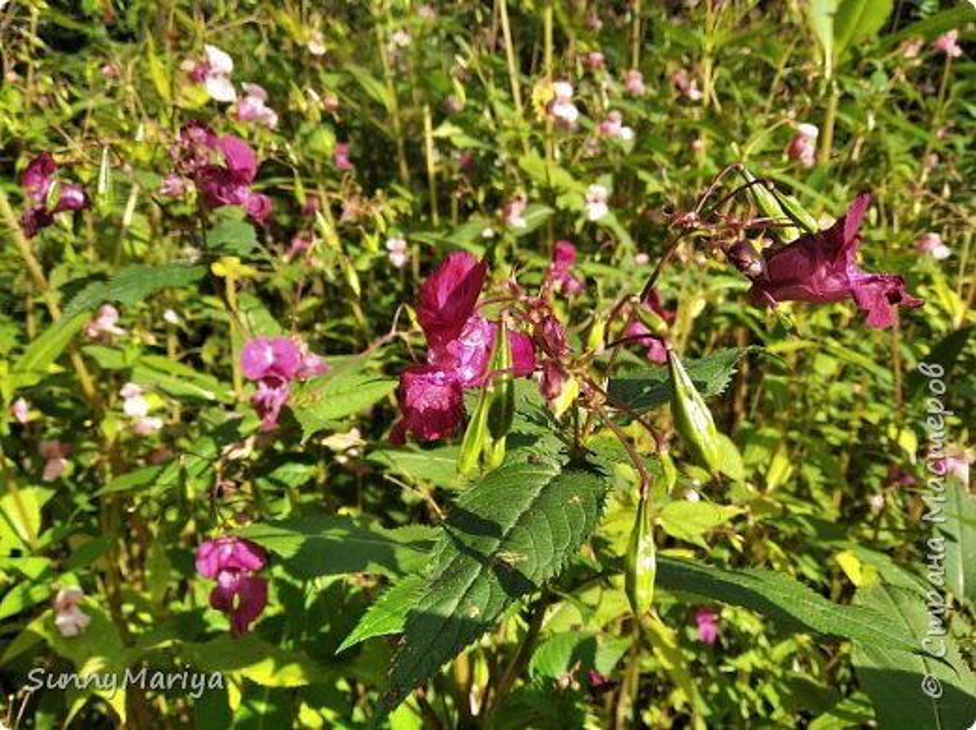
need width of the green seed pod near (693, 417)
I need it in mm. Number only.
7
How far into the scene is the green seed pod near (693, 417), counting from the camera (mm)? Number only.
221
Estimate the distance that separates the green seed pod near (693, 417) and the flower cluster near (451, 351). I need it in mm. Number only.
55
Estimate the physical length of the green seed pod near (693, 417) from the picture. I need it in mm. Number only.
25
I'm curious how long the flower cluster near (451, 351) is. I need it in mm. Number only.
39
